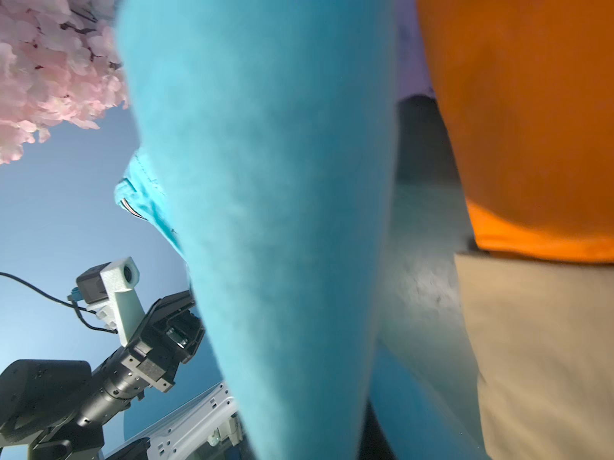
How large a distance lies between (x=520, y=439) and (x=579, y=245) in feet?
0.631

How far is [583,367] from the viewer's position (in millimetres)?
206

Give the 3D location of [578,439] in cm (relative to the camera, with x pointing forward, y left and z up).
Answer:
(22.1, -23.0, -16.6)

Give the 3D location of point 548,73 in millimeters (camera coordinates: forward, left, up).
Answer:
(166, -160, 97)

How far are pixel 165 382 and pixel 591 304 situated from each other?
0.401 m

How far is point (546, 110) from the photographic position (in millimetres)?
174

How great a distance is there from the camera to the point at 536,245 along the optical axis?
0.211 metres

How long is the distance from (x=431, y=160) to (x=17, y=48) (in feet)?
1.643

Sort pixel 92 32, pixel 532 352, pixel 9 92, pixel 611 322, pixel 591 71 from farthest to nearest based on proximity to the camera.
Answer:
pixel 92 32
pixel 9 92
pixel 532 352
pixel 611 322
pixel 591 71

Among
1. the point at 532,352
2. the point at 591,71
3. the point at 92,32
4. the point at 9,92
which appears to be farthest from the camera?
the point at 92,32

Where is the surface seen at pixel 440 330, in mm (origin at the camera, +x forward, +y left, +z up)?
(335, -173, -121)

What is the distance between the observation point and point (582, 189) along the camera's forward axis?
17.4cm

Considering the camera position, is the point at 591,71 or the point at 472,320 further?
the point at 472,320

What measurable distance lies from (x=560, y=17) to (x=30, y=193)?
2.913 feet

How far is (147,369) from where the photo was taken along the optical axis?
0.938 feet

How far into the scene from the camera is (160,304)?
31.3 cm

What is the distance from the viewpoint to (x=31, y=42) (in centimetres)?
31.4

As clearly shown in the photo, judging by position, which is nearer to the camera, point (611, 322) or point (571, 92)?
point (571, 92)

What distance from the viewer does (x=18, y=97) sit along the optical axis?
30.2 centimetres

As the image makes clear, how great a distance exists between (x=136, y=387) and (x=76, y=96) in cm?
38.3

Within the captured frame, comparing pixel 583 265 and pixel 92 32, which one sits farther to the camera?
pixel 92 32

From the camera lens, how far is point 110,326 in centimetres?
30.2

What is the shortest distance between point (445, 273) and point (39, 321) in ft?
2.958
